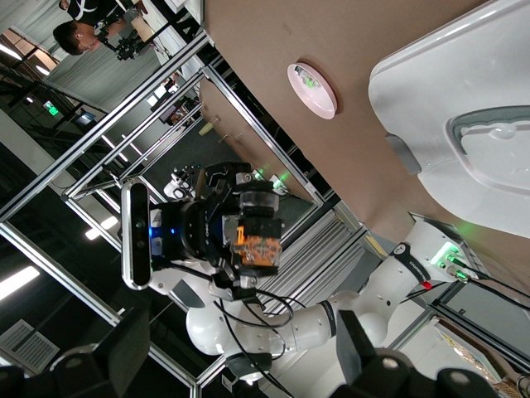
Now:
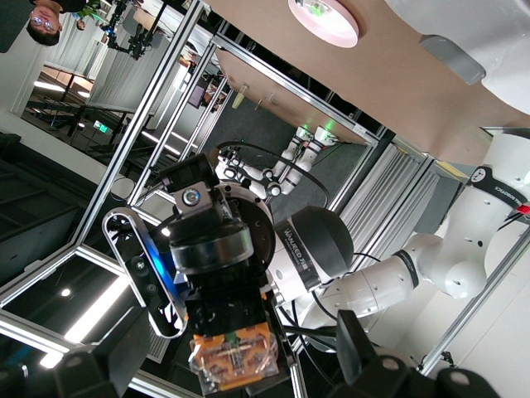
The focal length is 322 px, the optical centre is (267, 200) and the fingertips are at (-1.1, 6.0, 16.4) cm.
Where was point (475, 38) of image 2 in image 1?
[419, 146]
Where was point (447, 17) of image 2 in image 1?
[406, 128]
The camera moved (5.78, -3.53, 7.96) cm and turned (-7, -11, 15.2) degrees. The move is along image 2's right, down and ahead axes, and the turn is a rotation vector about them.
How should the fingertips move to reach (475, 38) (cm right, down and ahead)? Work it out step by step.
In image 1: (419, 146)
Lens distortion: small
Without the rotation = (419, 146) rotated by (7, 11, -15.2) degrees = (481, 42)
Shift in x = 481 - 475 = 6 px, too small to triangulate
Depth ≈ 24.7 cm
Right of the camera ≈ 16.2 cm
Down from the camera ≈ -12.6 cm
From the fingertips = (right, down, depth) - fingertips = (16.2, -12.6, 24.7) - (-1.1, 6.0, 16.4) = (17.3, -18.6, 8.3) cm
Between the fingers? no
